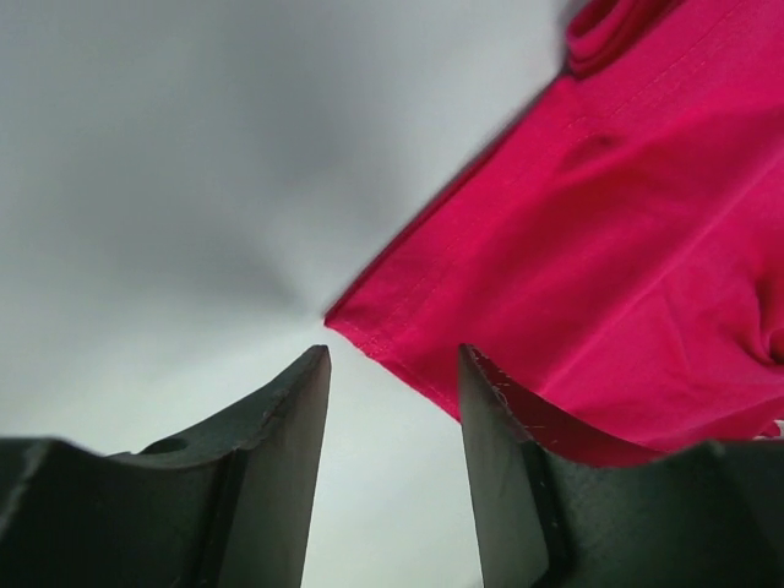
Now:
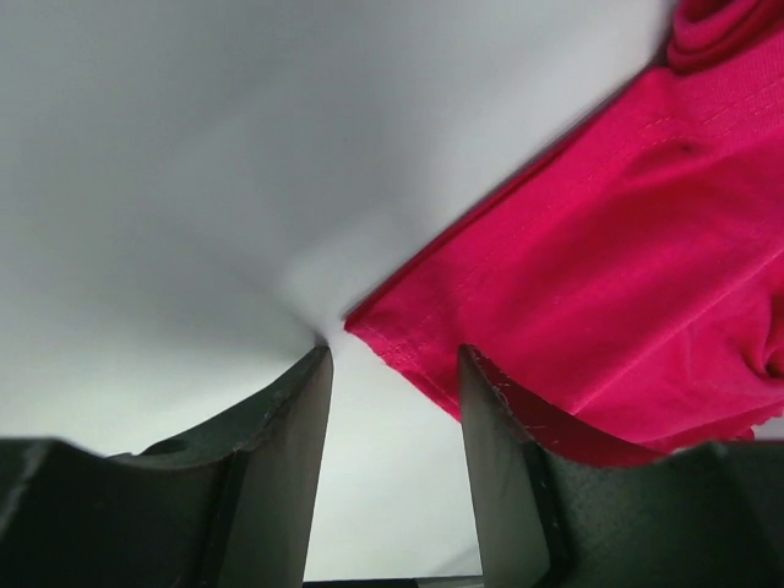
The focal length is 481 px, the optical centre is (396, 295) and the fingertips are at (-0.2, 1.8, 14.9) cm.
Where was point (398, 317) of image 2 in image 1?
[370, 310]
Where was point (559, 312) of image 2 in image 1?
[519, 298]
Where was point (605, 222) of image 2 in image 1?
[549, 212]
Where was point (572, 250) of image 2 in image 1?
[522, 239]
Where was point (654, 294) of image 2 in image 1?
[604, 274]
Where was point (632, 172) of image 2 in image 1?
[565, 167]
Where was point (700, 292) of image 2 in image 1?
[645, 268]
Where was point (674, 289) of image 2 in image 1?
[621, 268]
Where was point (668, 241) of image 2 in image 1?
[608, 225]
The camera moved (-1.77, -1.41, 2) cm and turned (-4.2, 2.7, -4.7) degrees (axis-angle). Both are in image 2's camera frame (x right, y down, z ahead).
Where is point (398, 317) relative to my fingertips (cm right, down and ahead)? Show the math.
Match in image 1: (370, 310)
Lens distortion: small
Corrected for the turn = (370, 310) rotated by (4.2, -2.7, 4.7) degrees = (347, 272)
Parallax in x = 347 - 398 = -51 px
Pixels from centre = 347 - 396 = -49 px
Depth = (focal length × move right - pixels from centre × move ahead) / parallax = (481 × (-1.77) - (-49) × 2) / (-51) = (-851.37 - (-98)) / (-51) = -753.37 / (-51) = 14.8 cm
Right of the camera = (x - centre x) × depth / focal length = (398 - 396) × 14.8 / 481 = 0.1 cm
Down from the camera = (y - centre y) × depth / focal length = (317 - 295) × 14.8 / 481 = 0.7 cm
Offset = (right, down, depth) - fingertips = (0.1, 0.7, 14.8) - (-0.2, 1.8, 14.9) = (0.3, -1.1, -0.1) cm
Between the fingers? maybe
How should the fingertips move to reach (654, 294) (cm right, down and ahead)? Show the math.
Match in image 1: (604, 274)
Lens distortion: small
Corrected for the turn = (604, 274) rotated by (4.2, -2.7, 4.7) degrees = (581, 255)
Parallax in x = 581 - 654 = -73 px
Pixels from centre = 581 - 396 = 185 px
Depth = (focal length × move right - pixels from centre × move ahead) / parallax = (481 × (-1.77) - 185 × 2) / (-73) = (-851.37 - 370) / (-73) = -1221.37 / (-73) = 16.7 cm
Right of the camera = (x - centre x) × depth / focal length = (654 - 396) × 16.7 / 481 = 9.0 cm
Down from the camera = (y - centre y) × depth / focal length = (294 - 295) × 16.7 / 481 = 0.0 cm
Offset = (right, down, depth) - fingertips = (9.0, 0.0, 16.7) - (-0.2, 1.8, 14.9) = (9.2, -1.8, 1.8) cm
Between the fingers? no
